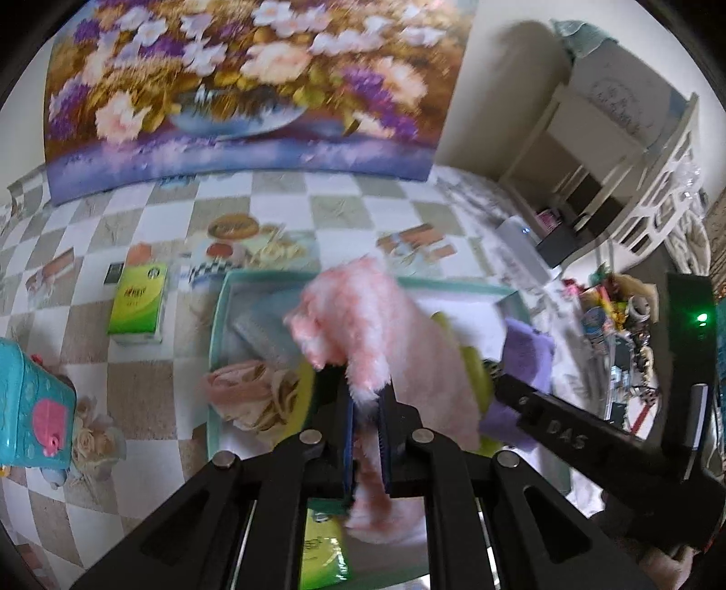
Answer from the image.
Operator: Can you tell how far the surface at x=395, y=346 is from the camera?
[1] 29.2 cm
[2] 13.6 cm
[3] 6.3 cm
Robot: 2
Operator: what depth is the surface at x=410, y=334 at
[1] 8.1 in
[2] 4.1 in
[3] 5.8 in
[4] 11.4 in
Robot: 3
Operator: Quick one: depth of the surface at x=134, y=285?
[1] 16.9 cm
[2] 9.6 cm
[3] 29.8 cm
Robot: 1
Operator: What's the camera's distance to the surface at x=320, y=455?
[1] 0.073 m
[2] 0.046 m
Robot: 1
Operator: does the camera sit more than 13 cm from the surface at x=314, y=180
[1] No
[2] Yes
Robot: 2
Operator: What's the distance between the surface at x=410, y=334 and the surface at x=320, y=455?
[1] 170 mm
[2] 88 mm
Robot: 2
